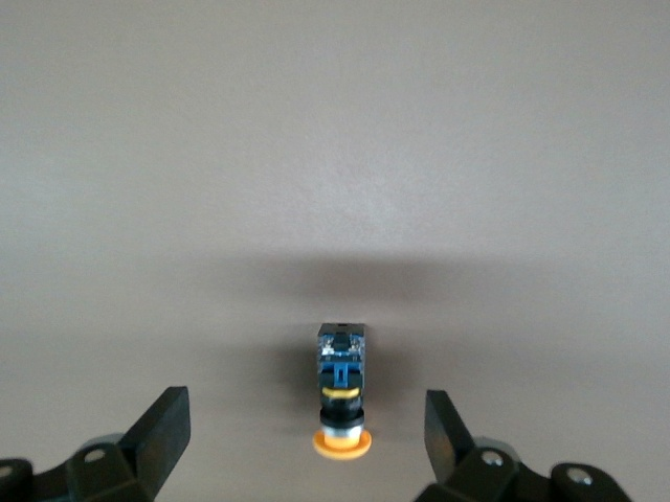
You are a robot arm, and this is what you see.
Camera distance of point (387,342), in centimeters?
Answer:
27.8 centimeters
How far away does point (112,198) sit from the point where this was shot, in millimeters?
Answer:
287 millimeters
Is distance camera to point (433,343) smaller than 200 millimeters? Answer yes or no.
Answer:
no
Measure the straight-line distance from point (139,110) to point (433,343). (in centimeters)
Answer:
26.0 centimeters
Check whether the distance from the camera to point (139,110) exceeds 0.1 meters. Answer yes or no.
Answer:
yes
